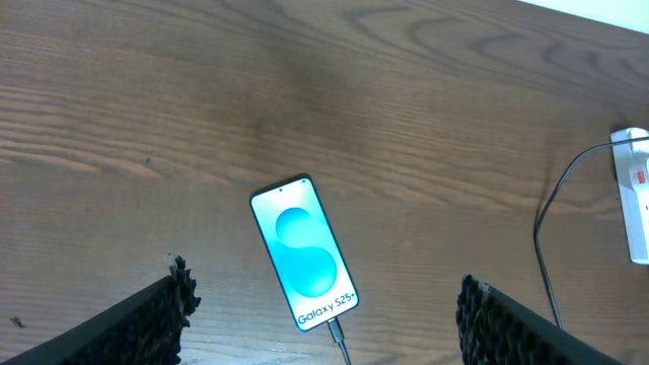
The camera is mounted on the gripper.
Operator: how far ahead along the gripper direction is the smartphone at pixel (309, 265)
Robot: 217 mm
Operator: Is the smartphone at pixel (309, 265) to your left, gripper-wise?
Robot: yes
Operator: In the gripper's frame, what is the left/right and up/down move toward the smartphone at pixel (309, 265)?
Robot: 19 mm left; 171 mm down
